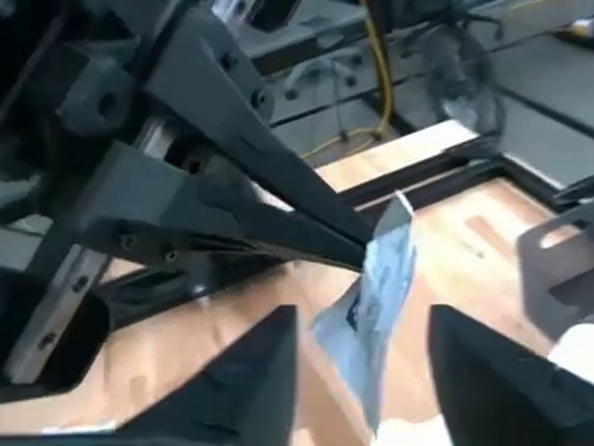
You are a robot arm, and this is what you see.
From the viewpoint of this photo, the point at <42, 275> is 15.0 cm away.
From the viewpoint of this photo, the point at <346, 84> is 326.0 cm away.
From the viewpoint of this photo, the point at <570, 304> is 46.0 cm away.
From the viewpoint of this photo, the point at <151, 192> is 13.4 cm away.
From the viewpoint of this photo, the point at <511, 303> is 48.3 cm away.
